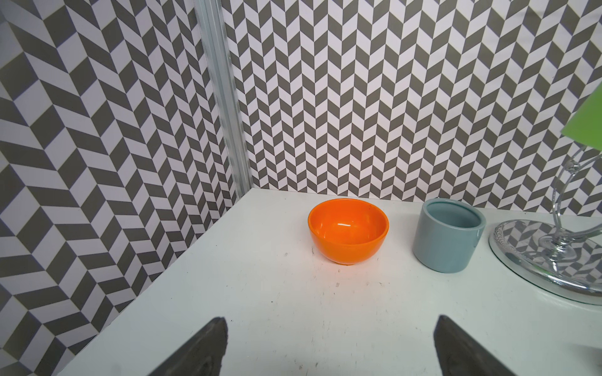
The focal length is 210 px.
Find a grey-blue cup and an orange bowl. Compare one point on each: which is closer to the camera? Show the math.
Grey-blue cup: pixel (456, 230), depth ≈ 26.6 cm
Orange bowl: pixel (348, 223), depth ≈ 38.5 cm
Comparison: 26.6 < 38.5
Answer: grey-blue cup
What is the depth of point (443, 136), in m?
0.43
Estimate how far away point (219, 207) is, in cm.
50.3
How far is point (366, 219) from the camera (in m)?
0.37
